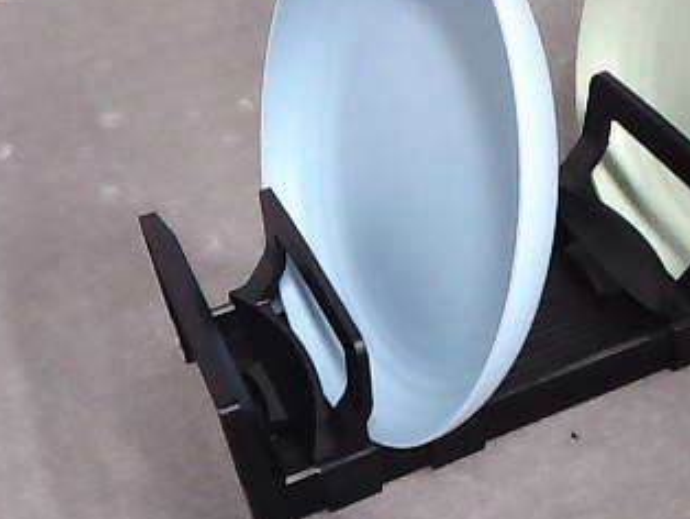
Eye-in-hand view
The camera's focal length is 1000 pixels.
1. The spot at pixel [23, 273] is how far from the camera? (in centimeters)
51.3 centimeters
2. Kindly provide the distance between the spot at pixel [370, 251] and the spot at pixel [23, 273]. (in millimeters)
201 millimeters
